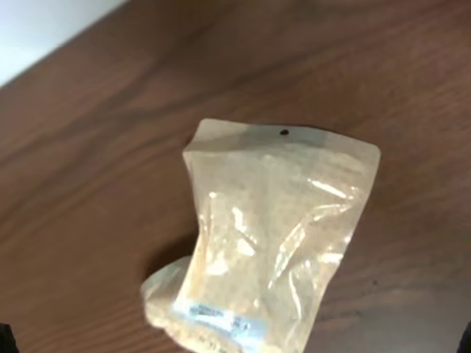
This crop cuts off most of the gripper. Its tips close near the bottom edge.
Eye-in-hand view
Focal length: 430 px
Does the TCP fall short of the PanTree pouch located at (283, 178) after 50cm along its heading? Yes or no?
no
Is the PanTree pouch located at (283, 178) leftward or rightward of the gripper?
right
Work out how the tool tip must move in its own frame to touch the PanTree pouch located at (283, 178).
right 4.9cm / down 5.3cm / forward 21.9cm
